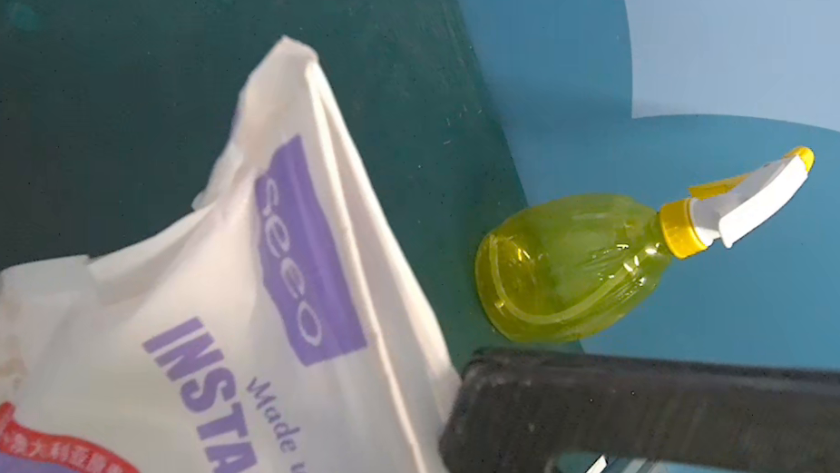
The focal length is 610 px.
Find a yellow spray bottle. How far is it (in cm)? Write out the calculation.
Location: (575, 260)
Edge pixels: (480, 294), (781, 207)
Apparent span = sqrt((781 - 480)**2 + (294 - 207)**2) = 313 px
Actual span ~ 18.1 cm
Depth = focal length * actual span / apparent span = 610 * 18.1 / 313 = 35.3 cm
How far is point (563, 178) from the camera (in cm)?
52.1
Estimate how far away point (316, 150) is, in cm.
9.1
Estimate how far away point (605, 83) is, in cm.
48.6
